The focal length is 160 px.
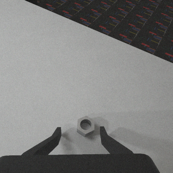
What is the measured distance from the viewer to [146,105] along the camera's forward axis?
213mm

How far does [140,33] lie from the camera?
5.882 feet

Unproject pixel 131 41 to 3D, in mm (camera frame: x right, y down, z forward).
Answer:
(473, -472, 1690)

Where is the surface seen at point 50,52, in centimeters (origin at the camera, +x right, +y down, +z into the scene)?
(-5.9, -5.5, 26.1)

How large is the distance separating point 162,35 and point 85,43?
1.807 metres

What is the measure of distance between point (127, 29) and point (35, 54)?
1754 mm

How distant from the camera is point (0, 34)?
27.9 centimetres

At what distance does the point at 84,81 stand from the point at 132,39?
5.402ft

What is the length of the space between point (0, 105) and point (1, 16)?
0.203m

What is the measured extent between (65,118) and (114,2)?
2.346 m

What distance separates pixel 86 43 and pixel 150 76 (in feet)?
0.393

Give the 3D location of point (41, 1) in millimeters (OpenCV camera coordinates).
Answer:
(-578, -1089, 2059)

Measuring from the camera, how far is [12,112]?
0.635ft

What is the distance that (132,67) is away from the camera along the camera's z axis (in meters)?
0.253

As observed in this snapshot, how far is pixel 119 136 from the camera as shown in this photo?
185 mm

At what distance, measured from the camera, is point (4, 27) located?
0.292 m

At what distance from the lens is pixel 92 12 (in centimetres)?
198.1

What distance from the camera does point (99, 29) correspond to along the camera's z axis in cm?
178.1
